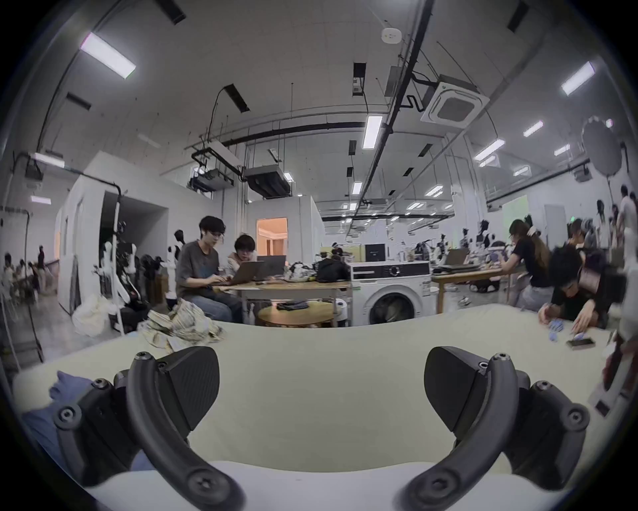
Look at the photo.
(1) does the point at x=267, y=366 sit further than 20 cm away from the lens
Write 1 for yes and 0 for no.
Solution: 1
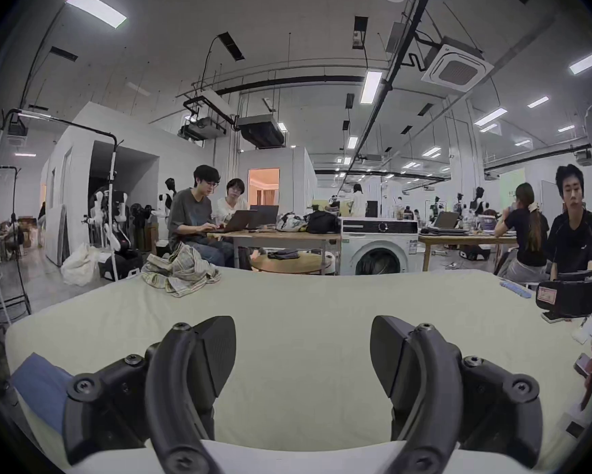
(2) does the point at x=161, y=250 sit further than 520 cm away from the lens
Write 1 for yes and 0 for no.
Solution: 0
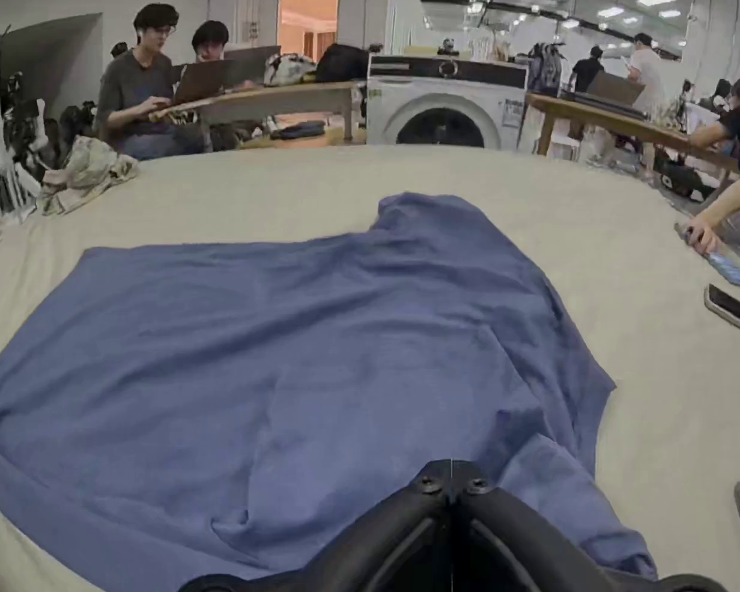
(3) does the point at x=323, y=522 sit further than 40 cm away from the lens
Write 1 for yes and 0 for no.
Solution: 0
